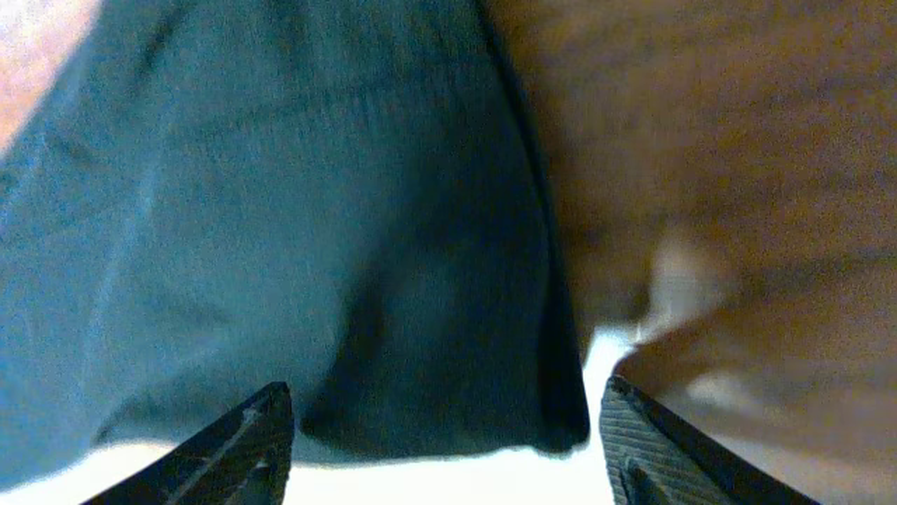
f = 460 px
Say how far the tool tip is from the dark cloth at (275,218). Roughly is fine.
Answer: 0.07 meters
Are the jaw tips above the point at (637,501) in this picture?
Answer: yes
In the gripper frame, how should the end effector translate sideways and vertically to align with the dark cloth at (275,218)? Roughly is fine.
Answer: left 0.04 meters; up 0.03 meters
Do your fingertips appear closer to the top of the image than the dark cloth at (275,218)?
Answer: no
